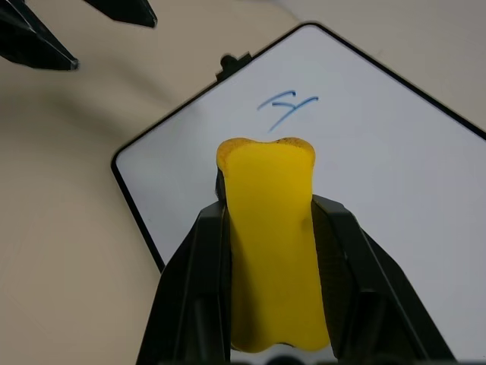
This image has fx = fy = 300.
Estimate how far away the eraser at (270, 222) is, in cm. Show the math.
True span ≈ 6.2 cm
Opposite edges: (264, 142), (280, 343)
Apparent span = √((280 − 264)² + (343 − 142)²) = 202 px
Distance = focal length × true span / apparent span = 300 × 6.2 / 202 = 9.2 cm
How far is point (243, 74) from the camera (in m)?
0.233
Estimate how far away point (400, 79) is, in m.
0.202
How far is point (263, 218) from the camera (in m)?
0.093
